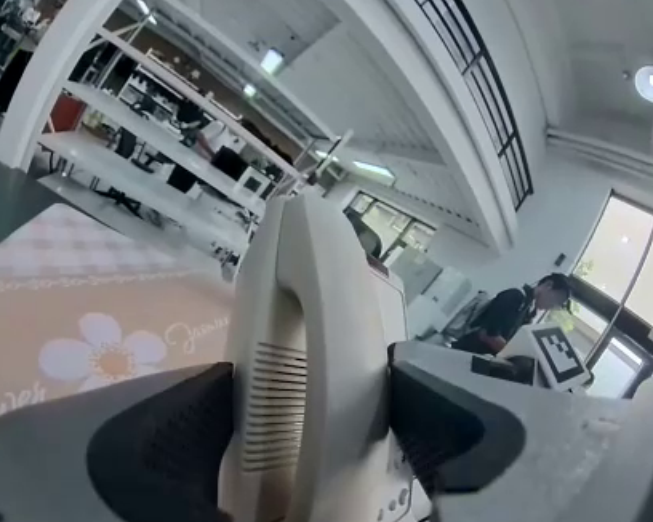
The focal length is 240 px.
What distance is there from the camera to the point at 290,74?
3.042 metres

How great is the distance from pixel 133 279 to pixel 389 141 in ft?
12.333

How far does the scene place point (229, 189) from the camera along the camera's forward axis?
5.562 feet

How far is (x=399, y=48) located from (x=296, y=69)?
2.044 meters

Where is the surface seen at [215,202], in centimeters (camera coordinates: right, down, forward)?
(-111.8, -58.0, 224.0)

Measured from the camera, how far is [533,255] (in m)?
3.088

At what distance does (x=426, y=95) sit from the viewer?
5.632 feet

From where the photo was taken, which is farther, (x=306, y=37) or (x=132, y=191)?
(x=306, y=37)

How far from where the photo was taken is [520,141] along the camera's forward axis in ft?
8.819

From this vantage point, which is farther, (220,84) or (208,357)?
(220,84)

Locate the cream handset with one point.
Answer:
(303,375)

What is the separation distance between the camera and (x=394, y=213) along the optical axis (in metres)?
5.253

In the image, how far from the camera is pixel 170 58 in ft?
12.019

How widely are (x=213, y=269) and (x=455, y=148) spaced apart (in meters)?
2.745

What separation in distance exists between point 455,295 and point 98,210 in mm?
4404

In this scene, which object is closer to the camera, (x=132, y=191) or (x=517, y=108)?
(x=132, y=191)

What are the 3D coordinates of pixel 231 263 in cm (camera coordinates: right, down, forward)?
(-107.0, 3.7, 260.6)

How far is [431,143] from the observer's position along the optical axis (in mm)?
2696
